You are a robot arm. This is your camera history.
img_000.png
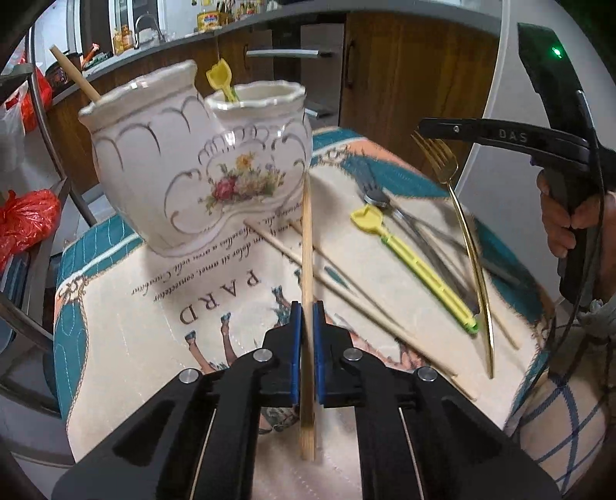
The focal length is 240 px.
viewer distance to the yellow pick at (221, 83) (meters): 0.155
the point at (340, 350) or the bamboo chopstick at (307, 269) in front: point at (340, 350)
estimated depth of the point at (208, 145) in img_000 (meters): 0.127
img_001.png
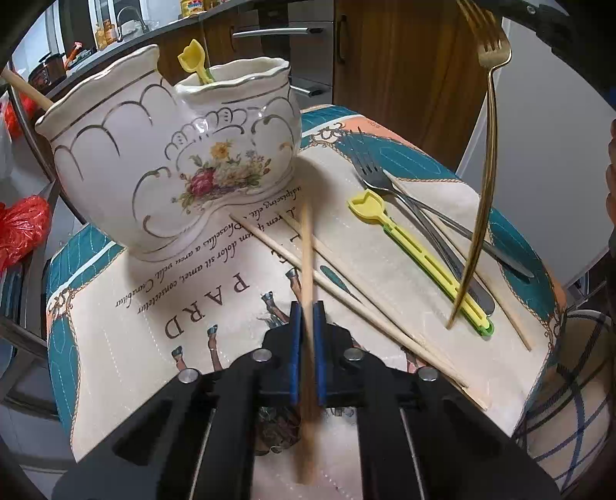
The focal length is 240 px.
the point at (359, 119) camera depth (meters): 0.252
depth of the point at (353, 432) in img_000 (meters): 0.096
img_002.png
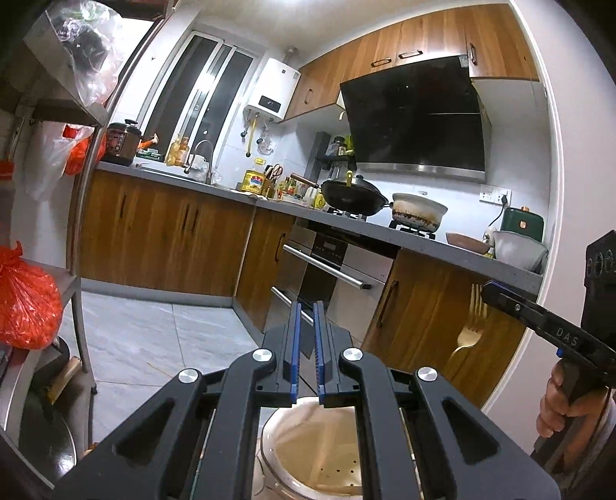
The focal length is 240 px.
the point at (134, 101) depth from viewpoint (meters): 1.116
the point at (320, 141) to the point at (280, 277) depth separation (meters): 0.724
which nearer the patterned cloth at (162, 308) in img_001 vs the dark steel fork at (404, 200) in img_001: patterned cloth
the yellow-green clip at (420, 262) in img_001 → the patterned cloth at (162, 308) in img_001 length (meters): 0.169
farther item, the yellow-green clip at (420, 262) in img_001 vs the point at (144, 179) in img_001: yellow-green clip at (420, 262) in img_001
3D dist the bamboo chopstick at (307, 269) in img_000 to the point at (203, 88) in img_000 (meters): 1.555
